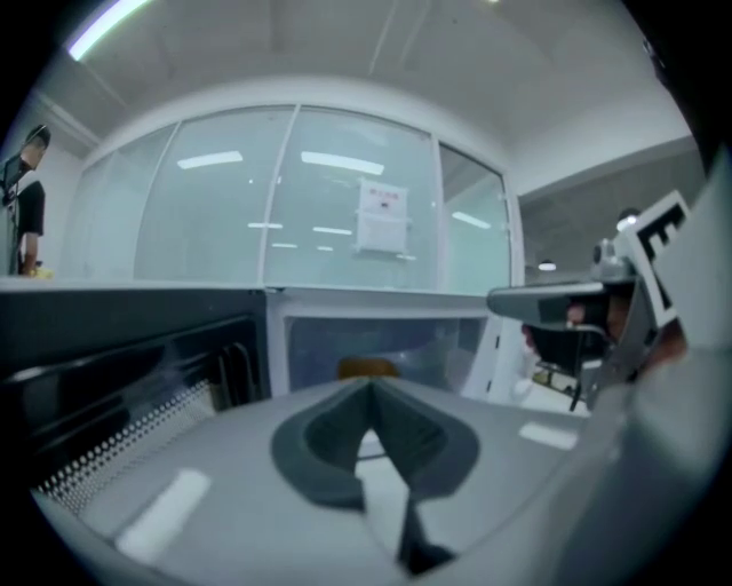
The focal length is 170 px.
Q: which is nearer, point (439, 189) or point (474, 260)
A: Point (439, 189).
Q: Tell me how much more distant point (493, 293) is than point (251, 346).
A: Roughly 2.3 centimetres.
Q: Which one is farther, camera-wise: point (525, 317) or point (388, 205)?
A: Point (388, 205).
